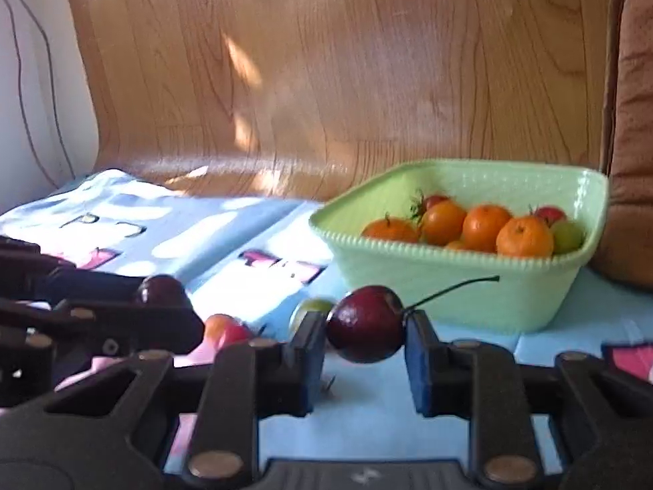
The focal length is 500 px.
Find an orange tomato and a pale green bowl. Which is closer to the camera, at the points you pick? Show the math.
Orange tomato: at (524, 237), depth: about 29.9 cm
Pale green bowl: at (532, 289), depth: about 23.5 cm
Comparison: 23.5 < 29.9
Closer to the camera: pale green bowl
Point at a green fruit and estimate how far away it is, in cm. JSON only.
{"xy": [569, 235], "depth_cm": 30.9}
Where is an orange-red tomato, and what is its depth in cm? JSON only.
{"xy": [442, 223], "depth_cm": 35.6}
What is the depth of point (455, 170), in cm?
40.8
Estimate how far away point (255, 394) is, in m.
0.076
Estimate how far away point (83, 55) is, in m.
0.651
